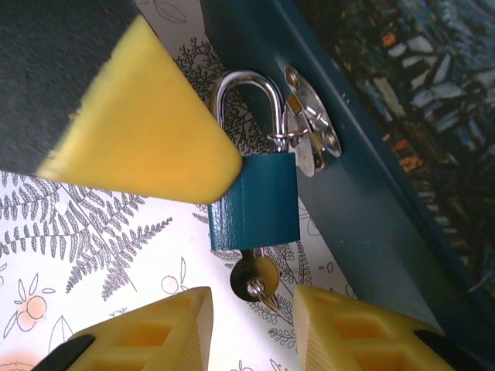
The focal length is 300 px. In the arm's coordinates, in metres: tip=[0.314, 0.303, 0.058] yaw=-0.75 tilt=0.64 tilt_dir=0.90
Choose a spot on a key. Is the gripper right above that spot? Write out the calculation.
Key: at (254, 277)
Where the gripper would land: (253, 296)
Offset right in the image ≈ 0.001 m
Offset up in the image ≈ 0.006 m
Image right, in the arm's axes = (cos(yaw), sin(yaw)) = (cos(-0.75), sin(-0.75)) = (0.732, -0.682)
Image up, in the arm's axes = (-sin(yaw), cos(yaw)) = (0.682, 0.732)
Move = offset right * image right + offset up * image up = 0.001 * (0.732, -0.682) + 0.006 * (0.682, 0.732) = (0.005, 0.004) m
Goal = tip + move = (0.314, 0.303) + (0.005, 0.004) = (0.319, 0.307) m
Length of the move = sqrt(0.005^2 + 0.004^2) = 0.006 m
Lined up (within 0.02 m)? 0.006 < 0.02, so yes
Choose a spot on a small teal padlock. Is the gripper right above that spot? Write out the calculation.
Small teal padlock: at (255, 205)
Where the gripper would land: (253, 296)
Offset right in the image ≈ 0.002 m
Offset up in the image ≈ 0.028 m
Image right, in the arm's axes = (cos(yaw), sin(yaw)) = (cos(-0.75), sin(-0.75)) = (0.732, -0.682)
Image up, in the arm's axes = (-sin(yaw), cos(yaw)) = (0.682, 0.732)
Move = offset right * image right + offset up * image up = 0.002 * (0.732, -0.682) + 0.028 * (0.682, 0.732) = (0.021, 0.019) m
Goal = tip + move = (0.314, 0.303) + (0.021, 0.019) = (0.335, 0.322) m
Length of the move = sqrt(0.021^2 + 0.019^2) = 0.028 m
Lined up (within 0.02 m)? 0.028 >= 0.02, so no
